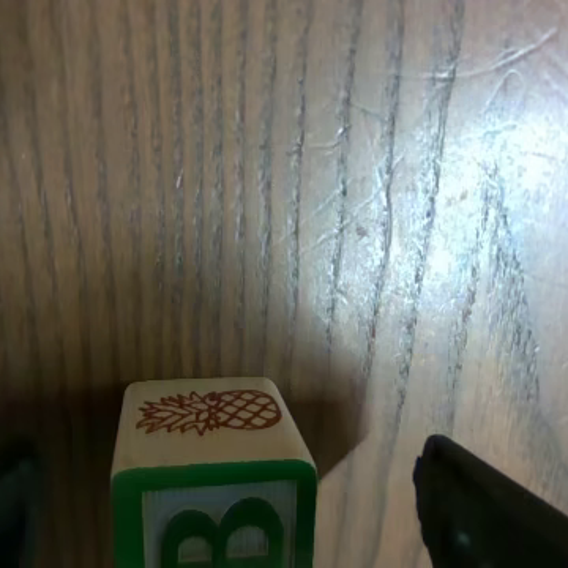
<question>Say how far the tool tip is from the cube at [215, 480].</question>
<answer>~0.020 m</answer>
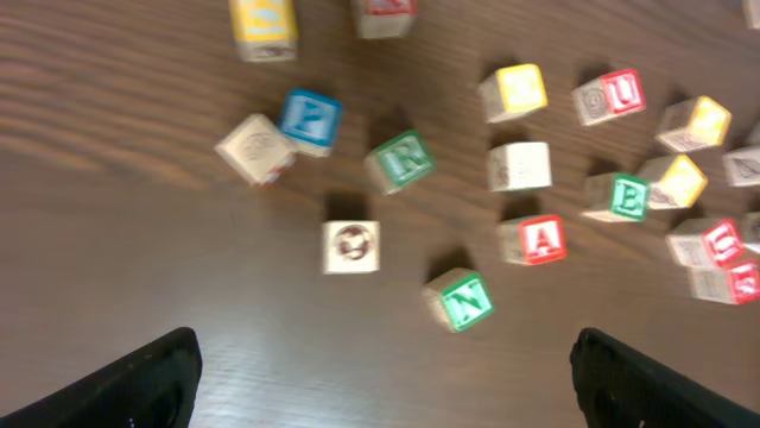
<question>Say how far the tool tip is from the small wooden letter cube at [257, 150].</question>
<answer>~0.161 m</answer>
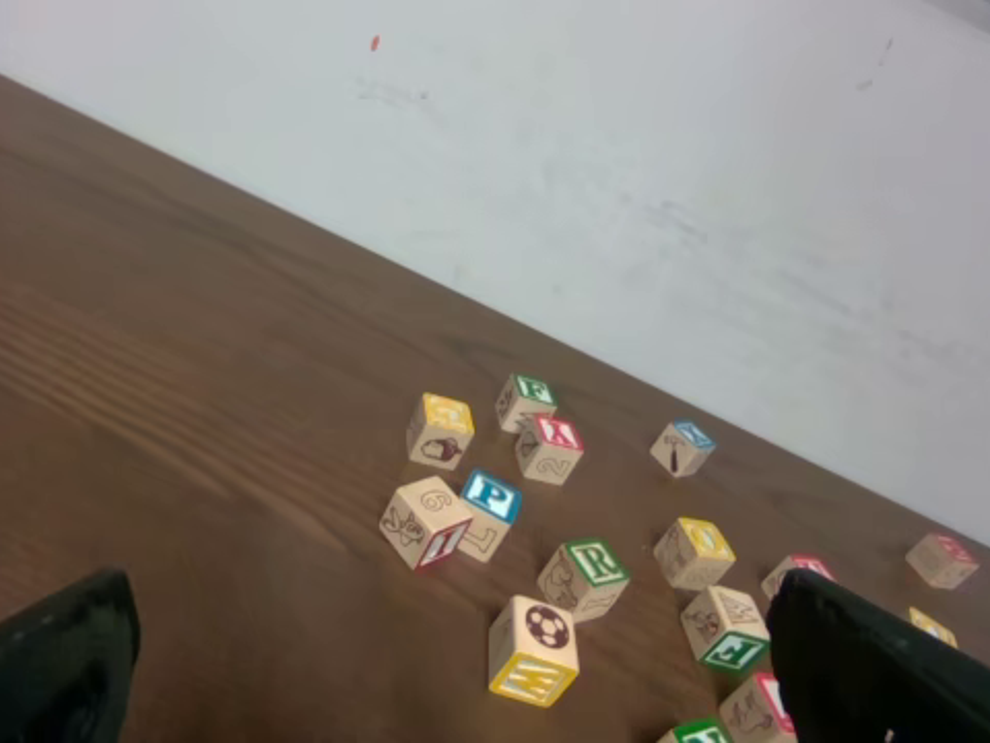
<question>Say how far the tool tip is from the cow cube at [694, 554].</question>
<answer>~0.334 m</answer>
